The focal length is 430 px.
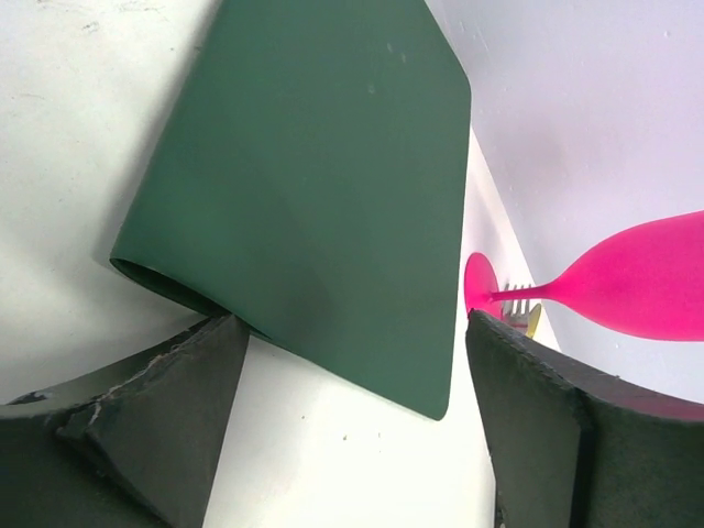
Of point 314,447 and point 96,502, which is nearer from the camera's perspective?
point 96,502

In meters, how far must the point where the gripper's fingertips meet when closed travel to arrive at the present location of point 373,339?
0.071

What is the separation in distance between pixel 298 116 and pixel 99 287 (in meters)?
0.111

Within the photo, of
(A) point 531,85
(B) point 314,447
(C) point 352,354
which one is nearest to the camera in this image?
(B) point 314,447

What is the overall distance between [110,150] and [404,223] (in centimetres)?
16.4

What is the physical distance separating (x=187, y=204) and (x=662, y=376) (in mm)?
608

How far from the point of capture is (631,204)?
39.9 centimetres

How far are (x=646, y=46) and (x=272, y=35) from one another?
11.46 inches

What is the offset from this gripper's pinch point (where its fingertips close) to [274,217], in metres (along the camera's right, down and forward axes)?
(-0.031, -0.038, 0.022)

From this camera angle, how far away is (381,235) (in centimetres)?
23.5

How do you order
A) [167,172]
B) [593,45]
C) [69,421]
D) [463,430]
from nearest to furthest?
1. [69,421]
2. [167,172]
3. [463,430]
4. [593,45]

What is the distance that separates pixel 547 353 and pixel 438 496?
19.1cm

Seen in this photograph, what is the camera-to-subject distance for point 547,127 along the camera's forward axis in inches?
15.12

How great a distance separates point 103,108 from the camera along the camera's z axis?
0.426 feet

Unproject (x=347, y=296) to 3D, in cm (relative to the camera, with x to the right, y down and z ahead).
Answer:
(-0.3, 1.3, 20.4)

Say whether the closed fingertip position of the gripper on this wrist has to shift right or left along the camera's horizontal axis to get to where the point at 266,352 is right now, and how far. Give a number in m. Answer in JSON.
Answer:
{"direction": "left", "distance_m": 0.033}

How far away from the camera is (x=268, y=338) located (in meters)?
0.162

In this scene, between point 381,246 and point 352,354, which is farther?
point 381,246

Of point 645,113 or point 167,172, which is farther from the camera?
point 645,113

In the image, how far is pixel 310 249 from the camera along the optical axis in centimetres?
18.7

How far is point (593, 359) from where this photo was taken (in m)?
0.555

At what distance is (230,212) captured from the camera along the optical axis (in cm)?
15.4

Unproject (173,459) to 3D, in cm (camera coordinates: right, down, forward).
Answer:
(-4.0, 4.2, 9.5)

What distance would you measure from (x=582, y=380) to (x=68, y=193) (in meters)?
0.136

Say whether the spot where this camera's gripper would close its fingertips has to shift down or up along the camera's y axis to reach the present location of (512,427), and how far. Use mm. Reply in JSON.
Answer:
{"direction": "down", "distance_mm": 21}

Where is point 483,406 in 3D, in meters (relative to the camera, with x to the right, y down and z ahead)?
(0.040, 0.042, 0.130)

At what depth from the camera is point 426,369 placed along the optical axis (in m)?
0.257
